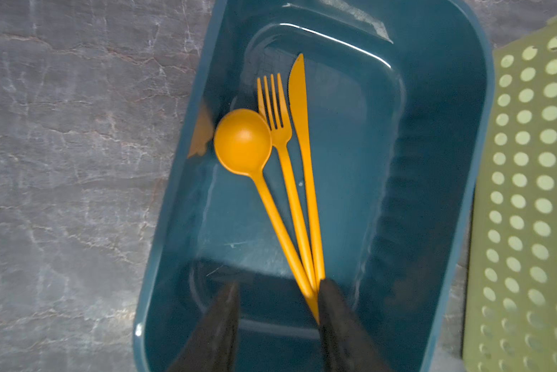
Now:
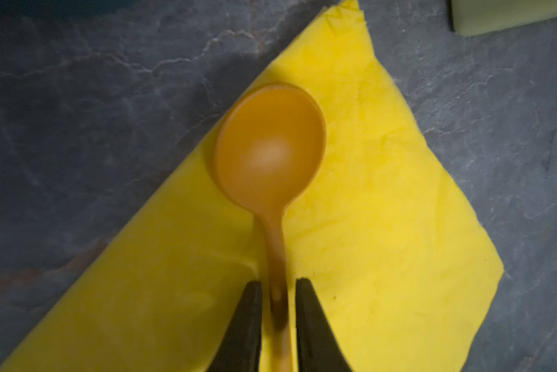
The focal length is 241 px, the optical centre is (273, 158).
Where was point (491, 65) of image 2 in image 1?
out of view
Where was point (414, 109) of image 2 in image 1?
out of view
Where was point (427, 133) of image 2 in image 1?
out of view
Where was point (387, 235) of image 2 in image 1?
out of view
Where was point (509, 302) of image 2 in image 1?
out of view
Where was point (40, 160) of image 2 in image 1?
out of view
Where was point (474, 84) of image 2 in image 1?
out of view
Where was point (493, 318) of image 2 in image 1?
out of view
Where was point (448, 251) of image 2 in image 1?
out of view
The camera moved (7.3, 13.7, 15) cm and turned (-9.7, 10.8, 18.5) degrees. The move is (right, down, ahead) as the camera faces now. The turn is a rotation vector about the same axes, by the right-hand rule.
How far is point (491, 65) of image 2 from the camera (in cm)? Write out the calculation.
In image 1: out of view, so can't triangulate
Estimated depth ≈ 14.2 cm
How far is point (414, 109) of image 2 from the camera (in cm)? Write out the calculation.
In image 1: out of view, so can't triangulate
Estimated depth ≈ 12.2 cm
